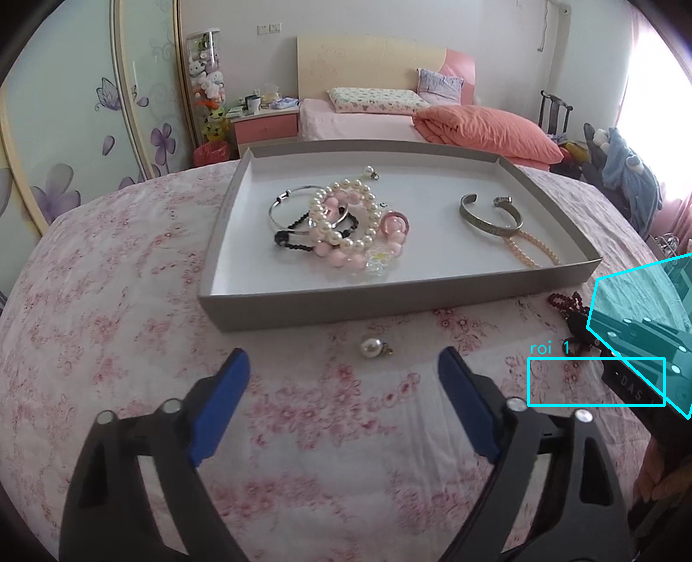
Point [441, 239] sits eight inches from the camera.
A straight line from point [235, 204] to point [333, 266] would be four inches long.
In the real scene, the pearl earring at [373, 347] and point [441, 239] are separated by five inches, point to point.
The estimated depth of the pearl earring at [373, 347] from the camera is six inches.
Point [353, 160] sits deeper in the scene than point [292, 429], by six inches.
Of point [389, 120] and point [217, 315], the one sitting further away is point [389, 120].
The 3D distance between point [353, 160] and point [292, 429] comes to eleven inches.
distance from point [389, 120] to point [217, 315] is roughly sixty-three inches
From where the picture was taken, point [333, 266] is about seven inches away.
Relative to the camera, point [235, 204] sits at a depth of eight inches.
